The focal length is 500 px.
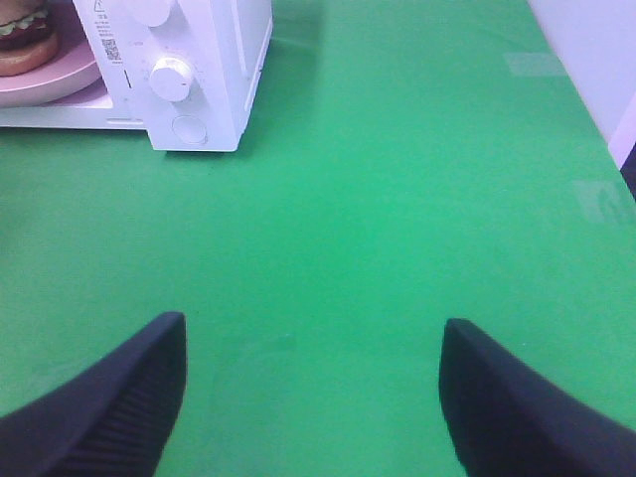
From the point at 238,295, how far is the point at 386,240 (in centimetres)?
14.1

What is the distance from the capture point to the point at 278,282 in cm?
42.5

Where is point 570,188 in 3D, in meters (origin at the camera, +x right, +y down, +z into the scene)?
(0.247, -0.032, 0.492)

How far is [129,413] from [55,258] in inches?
16.90

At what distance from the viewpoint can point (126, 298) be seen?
42.0 centimetres

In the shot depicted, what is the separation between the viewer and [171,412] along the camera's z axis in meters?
0.106

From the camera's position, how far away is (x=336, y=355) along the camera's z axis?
0.379 meters

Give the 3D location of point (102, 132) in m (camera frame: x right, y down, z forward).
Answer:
(-0.247, -0.100, 0.572)

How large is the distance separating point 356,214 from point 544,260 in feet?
0.557

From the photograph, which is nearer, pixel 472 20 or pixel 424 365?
pixel 424 365

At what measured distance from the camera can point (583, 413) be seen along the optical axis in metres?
0.084

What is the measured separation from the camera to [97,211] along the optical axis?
490 millimetres

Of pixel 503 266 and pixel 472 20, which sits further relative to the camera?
pixel 472 20

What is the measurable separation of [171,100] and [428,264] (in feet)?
0.909

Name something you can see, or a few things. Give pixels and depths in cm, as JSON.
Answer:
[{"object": "burger", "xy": [25, 34], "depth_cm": 54.1}, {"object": "microwave", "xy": [200, 60], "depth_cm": 44.6}]

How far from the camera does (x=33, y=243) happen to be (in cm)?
46.4

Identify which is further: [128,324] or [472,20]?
[472,20]

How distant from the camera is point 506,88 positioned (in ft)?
1.988
